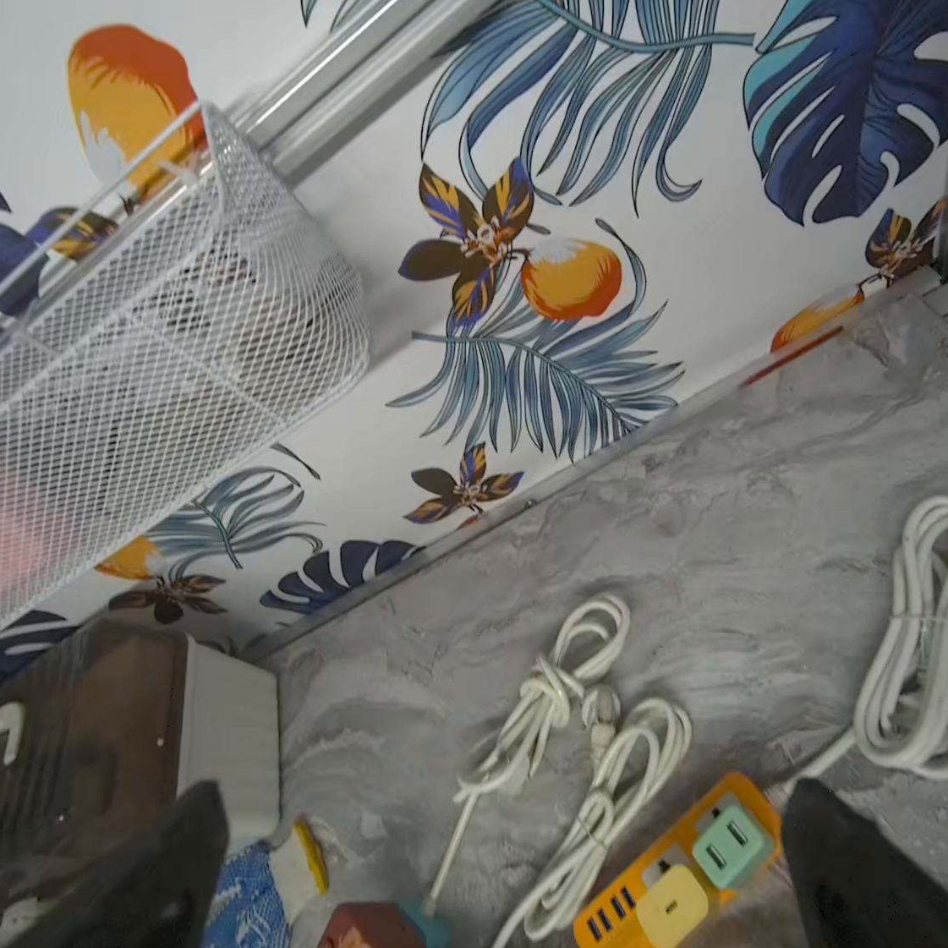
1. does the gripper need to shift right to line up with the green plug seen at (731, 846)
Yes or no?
yes
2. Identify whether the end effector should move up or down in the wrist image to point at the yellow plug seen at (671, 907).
down
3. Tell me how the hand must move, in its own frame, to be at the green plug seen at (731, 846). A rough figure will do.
14 cm right, 27 cm down, 17 cm forward
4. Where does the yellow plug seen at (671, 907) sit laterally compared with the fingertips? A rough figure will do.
10 cm right
